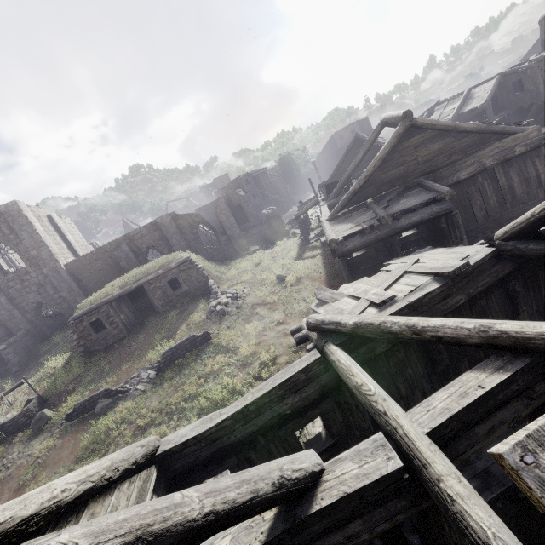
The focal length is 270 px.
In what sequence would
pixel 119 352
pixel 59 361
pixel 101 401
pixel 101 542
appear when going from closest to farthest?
pixel 101 542 → pixel 101 401 → pixel 119 352 → pixel 59 361

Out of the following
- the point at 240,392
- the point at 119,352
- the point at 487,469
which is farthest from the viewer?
the point at 119,352

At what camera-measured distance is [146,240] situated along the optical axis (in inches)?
1008

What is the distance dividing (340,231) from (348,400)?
7393 mm

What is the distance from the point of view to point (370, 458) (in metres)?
3.52

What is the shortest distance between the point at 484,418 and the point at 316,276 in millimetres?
12451

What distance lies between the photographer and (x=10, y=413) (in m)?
15.1

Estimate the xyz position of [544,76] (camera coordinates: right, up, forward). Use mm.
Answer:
(21357, 15408, 21391)

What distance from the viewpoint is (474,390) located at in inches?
144

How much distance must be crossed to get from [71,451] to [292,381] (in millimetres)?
11855

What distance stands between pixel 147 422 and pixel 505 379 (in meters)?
12.2

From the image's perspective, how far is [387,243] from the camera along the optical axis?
12.9 meters

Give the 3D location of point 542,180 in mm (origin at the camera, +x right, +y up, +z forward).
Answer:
(11119, 3777, 11242)

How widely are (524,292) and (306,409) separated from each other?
19.5 ft

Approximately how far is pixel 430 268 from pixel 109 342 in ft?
62.9

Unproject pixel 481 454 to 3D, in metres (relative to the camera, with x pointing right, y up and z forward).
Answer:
(4.25, -3.69, 5.54)

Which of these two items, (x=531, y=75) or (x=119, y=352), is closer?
(x=119, y=352)

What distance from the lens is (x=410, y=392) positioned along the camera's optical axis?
6734 millimetres

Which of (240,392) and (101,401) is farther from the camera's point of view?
(101,401)

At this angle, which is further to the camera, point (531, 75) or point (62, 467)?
point (531, 75)

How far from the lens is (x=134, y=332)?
18312mm

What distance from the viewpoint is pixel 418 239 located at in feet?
41.7

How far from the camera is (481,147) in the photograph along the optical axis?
37.2 ft
